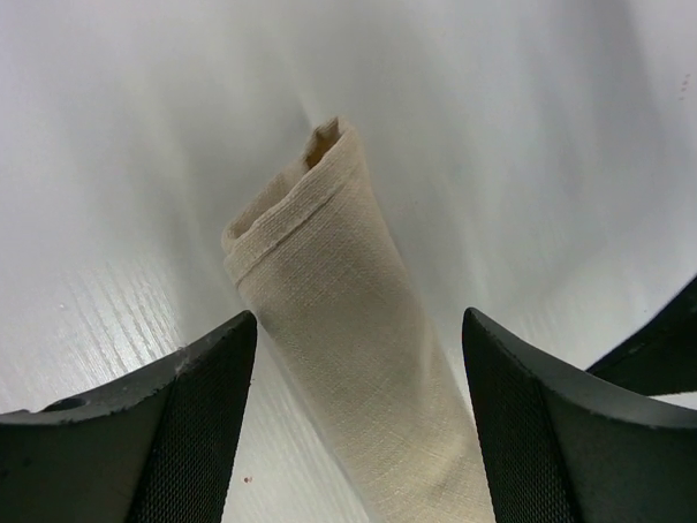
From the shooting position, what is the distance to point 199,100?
165mm

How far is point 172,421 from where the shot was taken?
0.086 m

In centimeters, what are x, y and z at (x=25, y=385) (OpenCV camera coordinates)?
(-11.3, 4.3, 16.0)

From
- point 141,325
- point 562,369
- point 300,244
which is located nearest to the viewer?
point 562,369

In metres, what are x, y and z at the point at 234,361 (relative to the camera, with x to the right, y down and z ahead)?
(-0.031, 0.027, 0.125)

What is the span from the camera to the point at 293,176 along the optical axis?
168mm

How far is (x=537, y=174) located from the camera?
205 mm

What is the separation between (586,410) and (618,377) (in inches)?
4.60

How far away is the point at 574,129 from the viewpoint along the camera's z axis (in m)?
0.208

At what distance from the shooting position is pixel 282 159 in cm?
17.5

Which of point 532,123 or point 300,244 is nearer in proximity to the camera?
point 300,244

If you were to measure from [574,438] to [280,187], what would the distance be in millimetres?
127

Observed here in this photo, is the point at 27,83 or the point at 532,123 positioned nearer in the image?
the point at 27,83

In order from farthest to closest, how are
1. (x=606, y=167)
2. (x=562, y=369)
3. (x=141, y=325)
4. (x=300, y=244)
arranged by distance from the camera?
(x=606, y=167) > (x=141, y=325) > (x=300, y=244) > (x=562, y=369)

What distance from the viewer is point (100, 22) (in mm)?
154

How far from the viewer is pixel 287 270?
0.146m

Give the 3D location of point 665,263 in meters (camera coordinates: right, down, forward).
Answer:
(0.166, 0.001, 0.230)

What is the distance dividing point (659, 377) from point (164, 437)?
165mm

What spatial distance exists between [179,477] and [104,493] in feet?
0.083

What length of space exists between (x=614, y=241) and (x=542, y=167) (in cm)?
5.7

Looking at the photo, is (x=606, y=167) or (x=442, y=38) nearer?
(x=442, y=38)

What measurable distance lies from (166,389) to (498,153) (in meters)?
0.168

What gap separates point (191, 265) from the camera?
170 millimetres
